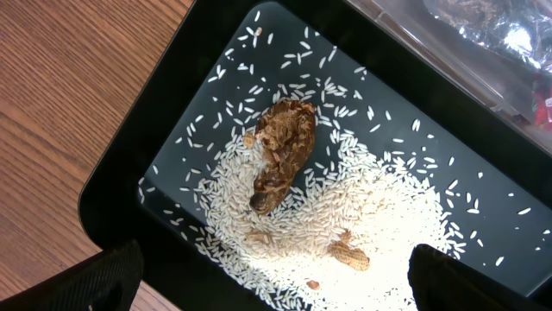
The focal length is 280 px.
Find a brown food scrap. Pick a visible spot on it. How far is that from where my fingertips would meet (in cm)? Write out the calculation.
Where the fingertips would meet: pixel (273, 255), depth ≈ 9.5 cm
Brown food scrap: pixel (285, 133), depth ≈ 15.6 cm
Ahead = object depth − fingertip depth = 15.6 − 9.5 = 6.1 cm
Right of the fingertips ≈ 0.6 cm
Down from the fingertips ≈ -4.6 cm
Total distance = √(ahead² + right² + down²) = √(6.1² + 0.6² + (-4.6)²) = 7.7 cm
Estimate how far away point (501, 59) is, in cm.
13.6
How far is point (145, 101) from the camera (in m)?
0.147
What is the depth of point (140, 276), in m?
0.095
